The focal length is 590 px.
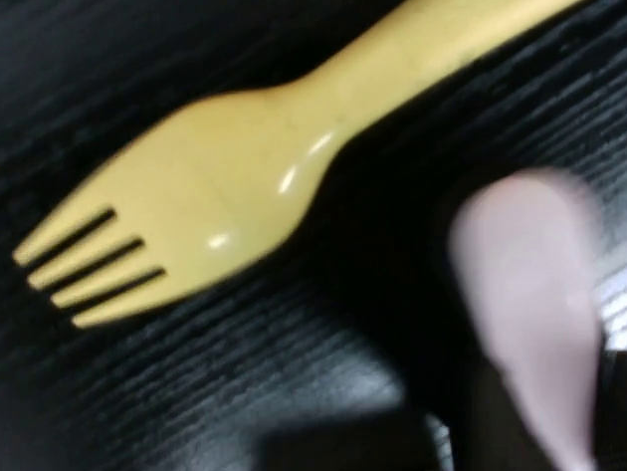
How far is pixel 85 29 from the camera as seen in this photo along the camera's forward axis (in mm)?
93

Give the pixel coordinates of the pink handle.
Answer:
(533, 286)

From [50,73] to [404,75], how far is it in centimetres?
5.5

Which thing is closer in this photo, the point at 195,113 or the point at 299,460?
the point at 195,113

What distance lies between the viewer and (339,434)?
0.387 feet

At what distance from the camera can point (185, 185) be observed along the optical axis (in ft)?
0.294

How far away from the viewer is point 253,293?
108 millimetres

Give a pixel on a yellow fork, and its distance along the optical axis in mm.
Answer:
(196, 217), 91 mm

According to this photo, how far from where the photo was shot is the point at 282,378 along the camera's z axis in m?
0.113

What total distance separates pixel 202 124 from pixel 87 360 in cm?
5.2

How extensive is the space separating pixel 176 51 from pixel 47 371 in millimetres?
63

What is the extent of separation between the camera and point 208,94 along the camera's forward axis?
0.097 meters

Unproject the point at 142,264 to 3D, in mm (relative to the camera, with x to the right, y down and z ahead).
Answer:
(-27, 5, 95)

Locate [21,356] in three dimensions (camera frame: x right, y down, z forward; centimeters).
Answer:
(-5.3, 2.2, 11.0)

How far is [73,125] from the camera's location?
9.7cm

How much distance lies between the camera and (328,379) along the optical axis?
114mm

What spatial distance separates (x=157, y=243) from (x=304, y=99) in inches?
1.25
